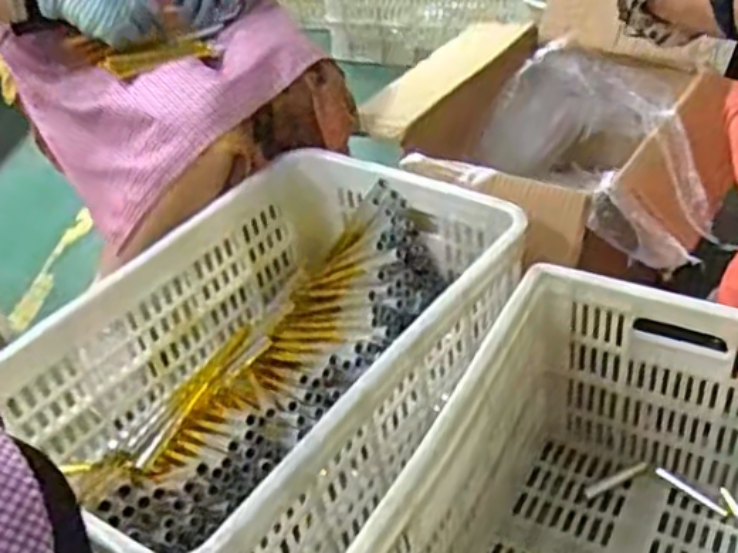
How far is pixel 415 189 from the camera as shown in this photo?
0.943 m

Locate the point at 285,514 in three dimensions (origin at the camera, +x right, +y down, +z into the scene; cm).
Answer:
(-6.7, 19.7, 67.2)

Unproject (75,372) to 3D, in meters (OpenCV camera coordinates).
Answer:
(-0.300, 0.100, 0.862)

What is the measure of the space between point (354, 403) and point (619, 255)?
1.250 ft

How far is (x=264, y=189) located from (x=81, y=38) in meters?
0.287

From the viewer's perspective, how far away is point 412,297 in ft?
3.073

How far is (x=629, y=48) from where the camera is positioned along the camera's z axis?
3.771ft

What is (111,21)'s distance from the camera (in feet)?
3.202

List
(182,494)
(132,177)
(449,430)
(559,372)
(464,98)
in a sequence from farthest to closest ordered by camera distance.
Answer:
(464,98) > (132,177) > (559,372) > (182,494) > (449,430)

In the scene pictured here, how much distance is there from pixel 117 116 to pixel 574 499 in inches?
27.18

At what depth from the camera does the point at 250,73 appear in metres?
0.987

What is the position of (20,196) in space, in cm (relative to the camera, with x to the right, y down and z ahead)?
(-64.8, -15.0, 158.2)

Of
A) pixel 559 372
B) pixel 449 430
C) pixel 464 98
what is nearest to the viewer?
pixel 449 430

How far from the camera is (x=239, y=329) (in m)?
1.023

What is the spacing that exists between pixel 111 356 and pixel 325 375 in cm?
22.9

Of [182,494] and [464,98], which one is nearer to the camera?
[182,494]

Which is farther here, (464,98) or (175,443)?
(464,98)

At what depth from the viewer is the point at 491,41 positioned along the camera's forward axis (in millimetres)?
1207

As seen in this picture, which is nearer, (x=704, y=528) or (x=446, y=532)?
(x=446, y=532)

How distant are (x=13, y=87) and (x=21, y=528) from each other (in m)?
0.794

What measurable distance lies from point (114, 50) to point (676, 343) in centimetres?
72.4

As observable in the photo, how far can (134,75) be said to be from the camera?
0.999m

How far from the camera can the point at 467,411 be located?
69.5 centimetres
